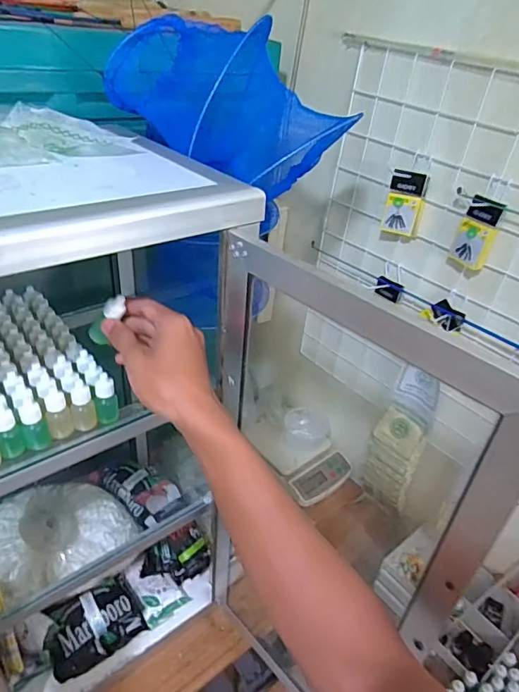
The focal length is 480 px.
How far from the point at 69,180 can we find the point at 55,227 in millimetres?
84

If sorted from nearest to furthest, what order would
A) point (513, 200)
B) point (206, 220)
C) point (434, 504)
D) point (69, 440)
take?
point (206, 220) < point (69, 440) < point (513, 200) < point (434, 504)

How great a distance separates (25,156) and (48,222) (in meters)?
0.150

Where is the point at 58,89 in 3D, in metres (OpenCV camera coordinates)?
(-0.251, -0.321, 0.601)

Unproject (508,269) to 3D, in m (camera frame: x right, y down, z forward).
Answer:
(0.350, -0.108, 0.678)

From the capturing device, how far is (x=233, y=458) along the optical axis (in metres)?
0.403

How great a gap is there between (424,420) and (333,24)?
0.660m

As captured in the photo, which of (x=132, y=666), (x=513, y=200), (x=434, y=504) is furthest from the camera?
(x=434, y=504)

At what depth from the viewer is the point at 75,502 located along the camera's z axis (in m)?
0.739

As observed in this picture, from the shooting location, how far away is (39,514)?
679 millimetres

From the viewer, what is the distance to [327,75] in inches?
30.74

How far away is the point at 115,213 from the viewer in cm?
37.9

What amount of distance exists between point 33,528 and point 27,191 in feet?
1.579

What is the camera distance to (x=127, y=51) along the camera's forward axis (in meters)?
0.514

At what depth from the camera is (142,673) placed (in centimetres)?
70.3

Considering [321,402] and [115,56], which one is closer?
[115,56]

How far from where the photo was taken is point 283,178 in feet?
1.928

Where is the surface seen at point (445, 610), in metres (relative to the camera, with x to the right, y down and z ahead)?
(0.337, 0.481, 0.873)

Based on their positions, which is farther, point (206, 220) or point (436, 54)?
point (436, 54)

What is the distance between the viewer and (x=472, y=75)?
62.6cm

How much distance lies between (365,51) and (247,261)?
0.504 metres

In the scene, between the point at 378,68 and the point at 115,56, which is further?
the point at 378,68

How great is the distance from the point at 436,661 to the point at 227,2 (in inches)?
49.77
